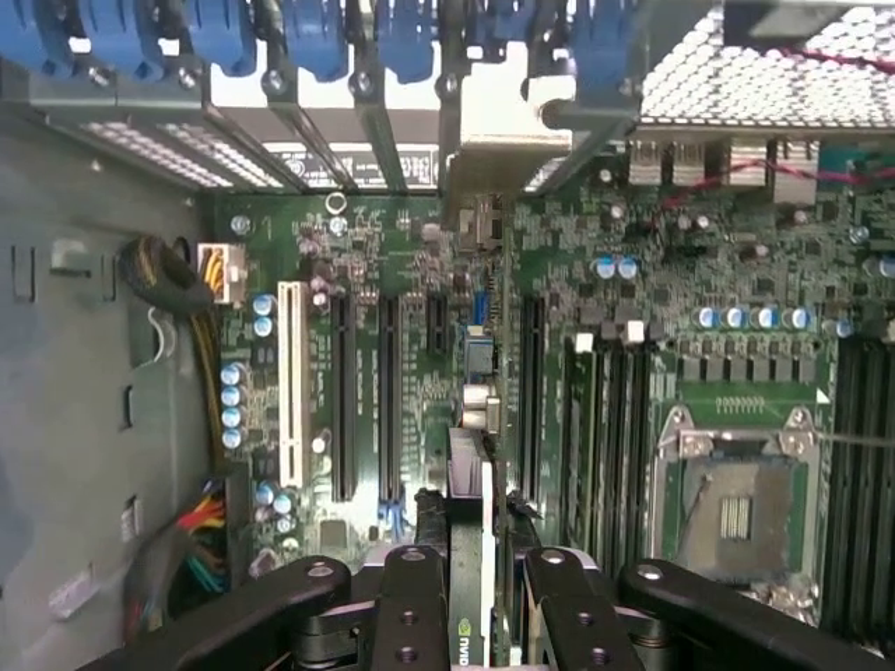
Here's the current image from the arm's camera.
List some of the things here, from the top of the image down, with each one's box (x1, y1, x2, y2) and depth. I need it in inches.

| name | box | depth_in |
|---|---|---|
| blue plastic clip | [185, 0, 257, 77] | 4.5 |
| blue plastic clip | [78, 0, 165, 82] | 4.4 |
| blue plastic clip | [281, 0, 348, 82] | 4.5 |
| blue plastic clip | [376, 0, 435, 84] | 4.5 |
| blue plastic clip | [569, 0, 633, 94] | 4.5 |
| blue capacitor | [592, 256, 617, 280] | 9.0 |
| blue capacitor | [617, 257, 639, 280] | 9.0 |
| white PCI slot | [277, 282, 310, 488] | 9.0 |
| blue capacitor | [252, 294, 275, 317] | 9.1 |
| black RAM slot | [331, 295, 357, 502] | 9.1 |
| black RAM slot | [425, 295, 449, 355] | 9.1 |
| black PCIe slot | [378, 296, 401, 503] | 9.4 |
| black PCIe slot | [519, 296, 545, 502] | 9.2 |
| blue capacitor | [724, 308, 747, 329] | 9.2 |
| blue capacitor | [253, 317, 274, 338] | 9.1 |
| blue capacitor | [221, 386, 242, 407] | 9.1 |
| blue capacitor | [221, 407, 242, 429] | 9.1 |
| blue capacitor | [222, 428, 243, 450] | 9.2 |
| blue capacitor | [255, 482, 275, 506] | 9.3 |

